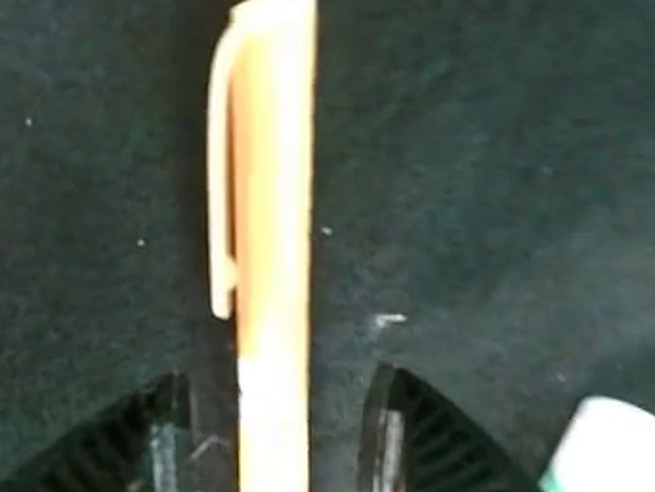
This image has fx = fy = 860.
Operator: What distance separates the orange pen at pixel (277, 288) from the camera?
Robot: The orange pen at pixel (277, 288) sits about 0.134 metres away.
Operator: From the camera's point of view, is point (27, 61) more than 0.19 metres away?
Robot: no
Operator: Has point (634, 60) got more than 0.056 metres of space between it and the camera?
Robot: yes
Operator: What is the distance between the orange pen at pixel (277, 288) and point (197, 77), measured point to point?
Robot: 0.034 metres or so.
